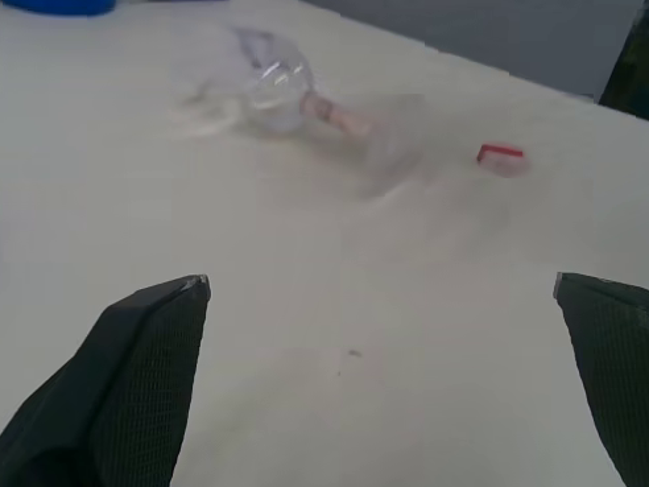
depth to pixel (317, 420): 190 millimeters
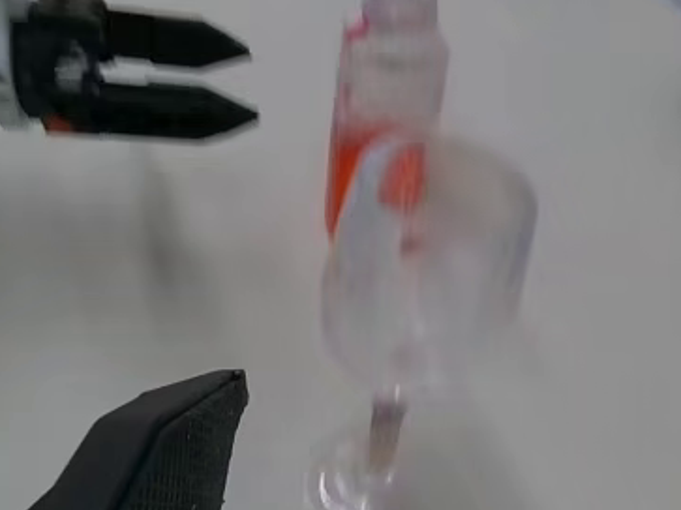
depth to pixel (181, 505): 78 millimeters
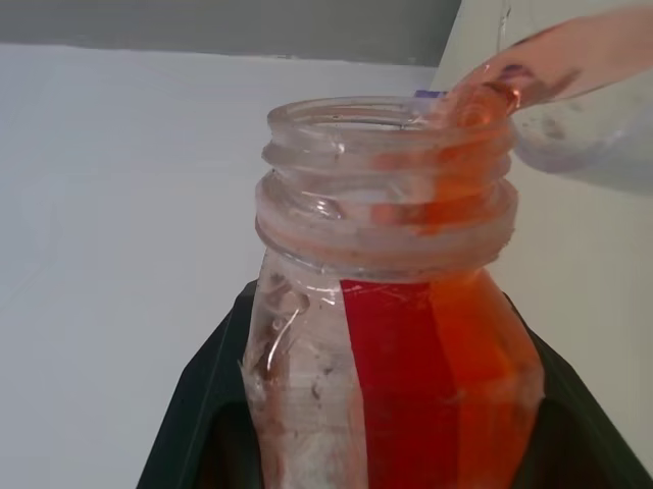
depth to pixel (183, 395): 66 millimeters
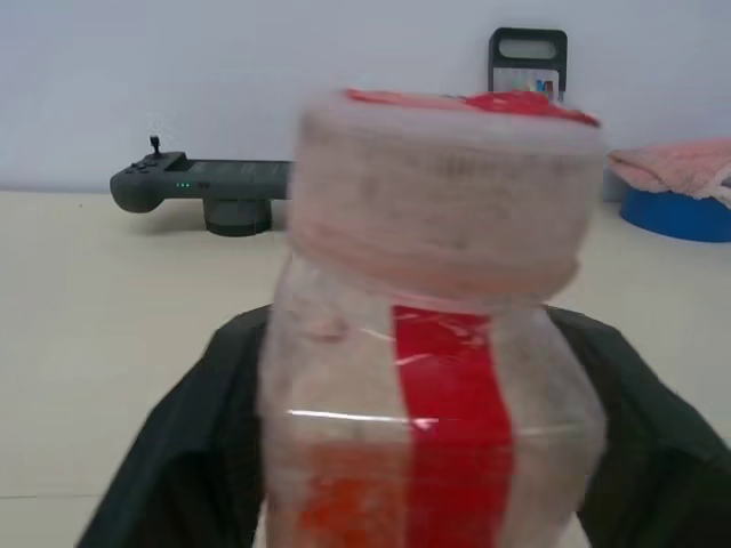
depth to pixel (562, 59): 495 millimeters
